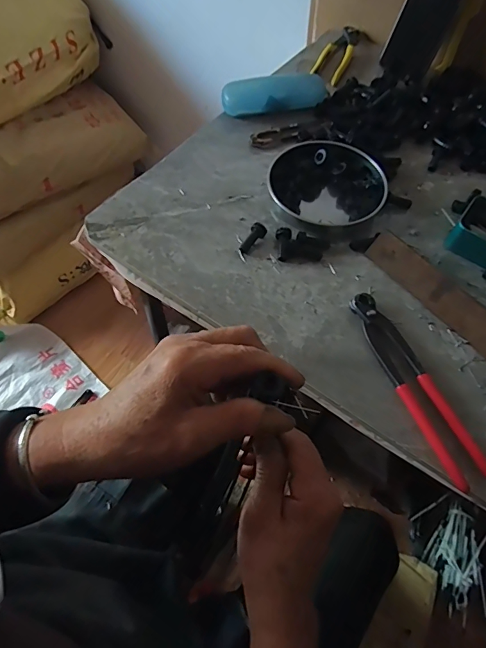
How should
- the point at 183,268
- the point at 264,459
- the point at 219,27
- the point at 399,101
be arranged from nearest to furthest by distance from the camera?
the point at 264,459 → the point at 183,268 → the point at 399,101 → the point at 219,27

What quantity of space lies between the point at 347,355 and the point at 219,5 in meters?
1.467

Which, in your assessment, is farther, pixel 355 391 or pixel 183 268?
pixel 183 268

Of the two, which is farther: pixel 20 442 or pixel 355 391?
pixel 355 391

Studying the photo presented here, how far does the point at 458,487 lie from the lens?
351 millimetres

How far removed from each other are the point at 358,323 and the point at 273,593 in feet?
0.850

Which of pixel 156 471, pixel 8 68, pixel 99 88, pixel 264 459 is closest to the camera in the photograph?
pixel 156 471

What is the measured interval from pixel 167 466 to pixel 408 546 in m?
1.018

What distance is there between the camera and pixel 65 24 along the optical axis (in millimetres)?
1017

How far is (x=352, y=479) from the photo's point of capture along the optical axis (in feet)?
3.668

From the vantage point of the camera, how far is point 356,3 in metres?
0.728

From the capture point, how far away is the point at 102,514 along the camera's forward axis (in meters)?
0.463

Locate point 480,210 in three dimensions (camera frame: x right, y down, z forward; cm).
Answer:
(28.4, -13.6, 49.8)

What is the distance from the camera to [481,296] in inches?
18.10

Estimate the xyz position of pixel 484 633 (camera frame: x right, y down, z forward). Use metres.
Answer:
(0.536, 0.688, 0.924)

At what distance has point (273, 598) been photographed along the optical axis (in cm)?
25.8

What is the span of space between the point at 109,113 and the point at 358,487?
1.255 metres

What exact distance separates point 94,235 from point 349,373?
0.320 metres

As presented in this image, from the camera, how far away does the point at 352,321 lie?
16.98 inches

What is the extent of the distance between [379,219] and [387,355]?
0.203 meters

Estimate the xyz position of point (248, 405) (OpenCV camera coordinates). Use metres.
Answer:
(0.003, 0.047, 0.239)

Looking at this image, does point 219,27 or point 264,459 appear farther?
point 219,27

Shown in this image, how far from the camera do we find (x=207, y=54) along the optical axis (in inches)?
54.43
